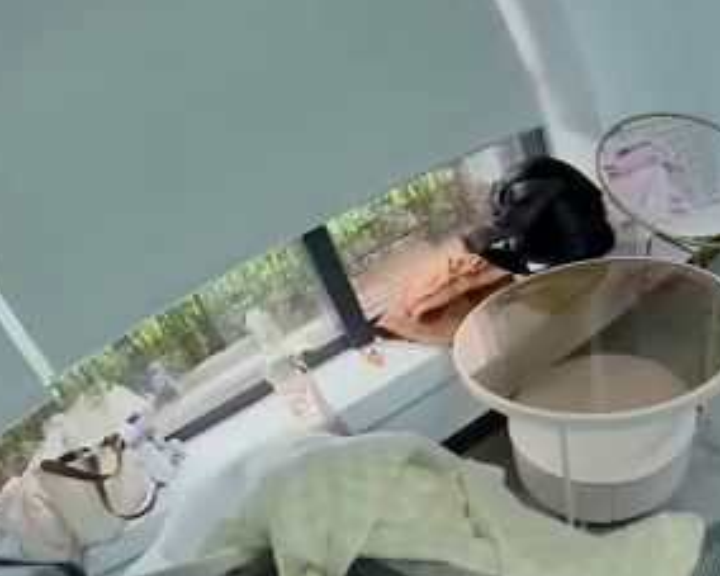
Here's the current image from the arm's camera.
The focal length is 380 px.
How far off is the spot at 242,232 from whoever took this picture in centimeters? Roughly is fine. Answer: 99 centimetres
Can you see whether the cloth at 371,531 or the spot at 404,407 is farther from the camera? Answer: the spot at 404,407
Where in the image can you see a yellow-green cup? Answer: yellow-green cup not visible
